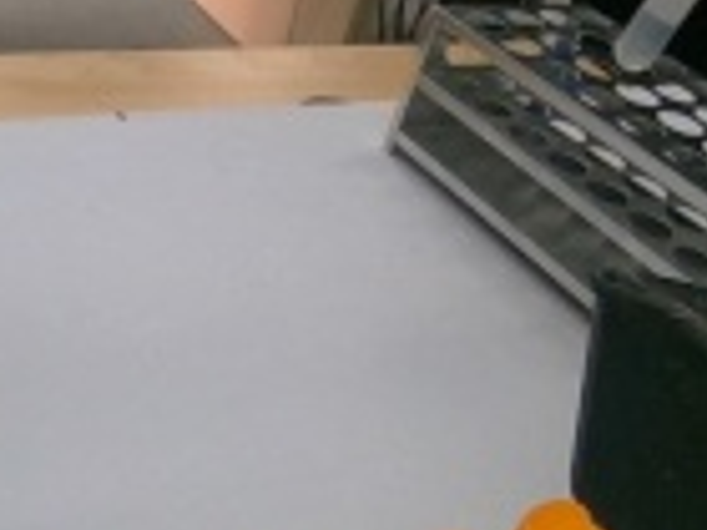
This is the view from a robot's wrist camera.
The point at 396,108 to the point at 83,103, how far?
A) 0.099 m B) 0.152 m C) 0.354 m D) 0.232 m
B
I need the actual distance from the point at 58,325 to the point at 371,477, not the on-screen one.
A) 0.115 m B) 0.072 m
A
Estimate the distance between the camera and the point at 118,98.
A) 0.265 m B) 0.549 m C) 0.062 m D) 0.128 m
B
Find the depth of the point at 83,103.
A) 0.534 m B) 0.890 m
A
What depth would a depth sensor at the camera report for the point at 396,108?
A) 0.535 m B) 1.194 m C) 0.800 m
A
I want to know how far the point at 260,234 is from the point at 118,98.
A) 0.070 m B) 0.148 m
B
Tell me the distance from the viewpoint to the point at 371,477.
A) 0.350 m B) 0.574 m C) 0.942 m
A
